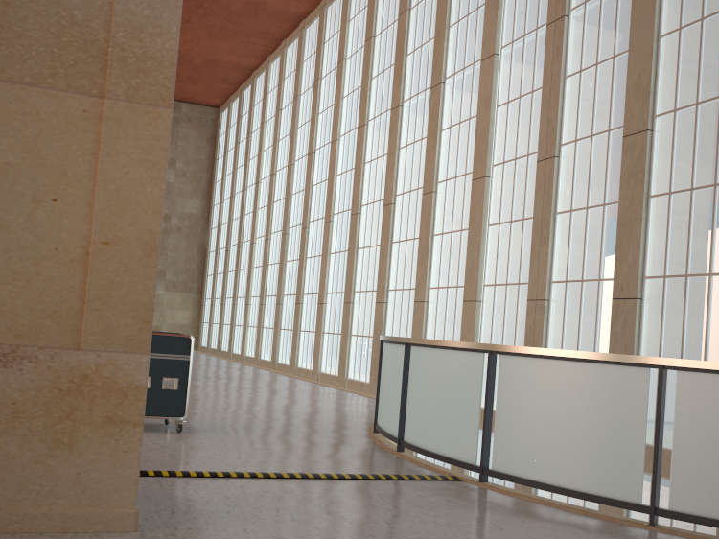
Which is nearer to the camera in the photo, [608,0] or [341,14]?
[608,0]

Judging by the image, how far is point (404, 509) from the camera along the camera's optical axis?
8.66 metres

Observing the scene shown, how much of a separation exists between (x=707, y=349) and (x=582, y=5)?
367 inches

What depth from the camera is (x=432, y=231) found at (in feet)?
88.1

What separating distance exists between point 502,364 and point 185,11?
122ft

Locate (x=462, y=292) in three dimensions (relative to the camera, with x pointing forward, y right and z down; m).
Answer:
(24.71, 3.00, 0.69)

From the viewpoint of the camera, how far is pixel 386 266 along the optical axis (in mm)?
29828

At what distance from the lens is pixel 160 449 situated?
11384mm

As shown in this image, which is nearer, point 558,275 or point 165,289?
point 558,275

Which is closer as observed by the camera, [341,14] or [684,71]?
[684,71]

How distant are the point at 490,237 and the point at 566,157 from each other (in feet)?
12.3

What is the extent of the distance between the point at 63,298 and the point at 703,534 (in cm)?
655

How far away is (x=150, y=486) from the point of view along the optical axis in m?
8.80

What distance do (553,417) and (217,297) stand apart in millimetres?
48622

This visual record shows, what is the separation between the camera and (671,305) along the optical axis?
54.6 feet

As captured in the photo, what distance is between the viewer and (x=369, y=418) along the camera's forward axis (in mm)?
17878

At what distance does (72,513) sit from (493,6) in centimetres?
2105

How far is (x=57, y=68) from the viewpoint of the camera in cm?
689

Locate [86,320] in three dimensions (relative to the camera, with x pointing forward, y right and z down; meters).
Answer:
(6.85, -2.21, 0.42)

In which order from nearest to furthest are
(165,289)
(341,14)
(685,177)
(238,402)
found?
(685,177)
(238,402)
(341,14)
(165,289)

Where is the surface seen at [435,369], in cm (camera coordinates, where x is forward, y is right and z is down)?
(1191, 107, 141)

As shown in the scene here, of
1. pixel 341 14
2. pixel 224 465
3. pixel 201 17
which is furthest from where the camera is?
pixel 201 17

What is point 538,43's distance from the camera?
73.1 feet
